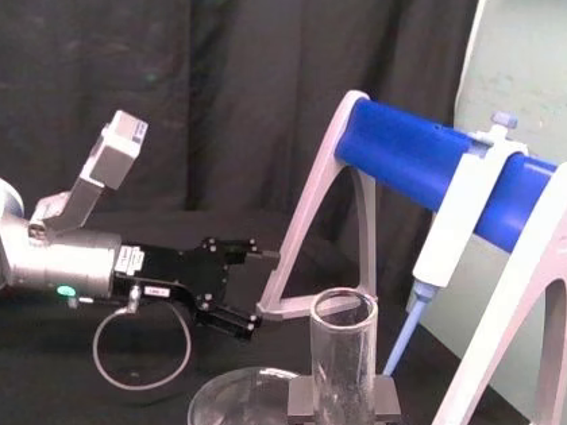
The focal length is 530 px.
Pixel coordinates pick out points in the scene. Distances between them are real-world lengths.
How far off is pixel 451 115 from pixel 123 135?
0.779 m

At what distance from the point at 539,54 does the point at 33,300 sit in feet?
2.658

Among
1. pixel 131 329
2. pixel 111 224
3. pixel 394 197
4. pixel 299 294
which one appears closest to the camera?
pixel 131 329

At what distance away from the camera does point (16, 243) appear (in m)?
0.435

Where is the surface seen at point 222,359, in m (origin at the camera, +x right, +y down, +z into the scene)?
(-0.064, 0.155, 0.559)

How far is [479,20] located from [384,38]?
0.590ft

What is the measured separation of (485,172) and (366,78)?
601 millimetres

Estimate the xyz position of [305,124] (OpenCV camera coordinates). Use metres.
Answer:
(0.041, -0.157, 0.954)

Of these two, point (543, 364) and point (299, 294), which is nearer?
point (543, 364)

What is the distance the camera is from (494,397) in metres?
0.559

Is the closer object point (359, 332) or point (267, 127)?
point (359, 332)

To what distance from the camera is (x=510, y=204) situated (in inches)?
15.33

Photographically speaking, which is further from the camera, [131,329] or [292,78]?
[292,78]

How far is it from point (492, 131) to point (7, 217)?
1.280ft

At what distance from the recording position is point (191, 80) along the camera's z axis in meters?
0.866

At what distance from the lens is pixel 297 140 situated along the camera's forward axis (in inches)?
37.84

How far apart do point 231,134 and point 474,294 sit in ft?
1.758

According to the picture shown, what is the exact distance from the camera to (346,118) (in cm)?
58.4

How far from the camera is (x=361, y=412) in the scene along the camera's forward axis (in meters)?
0.131

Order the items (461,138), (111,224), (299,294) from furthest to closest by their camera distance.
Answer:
(111,224) → (299,294) → (461,138)

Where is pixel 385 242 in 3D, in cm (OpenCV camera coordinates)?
(20.9, 6.1, 108.4)

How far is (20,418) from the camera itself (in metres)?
0.448

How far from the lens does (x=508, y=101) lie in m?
0.897
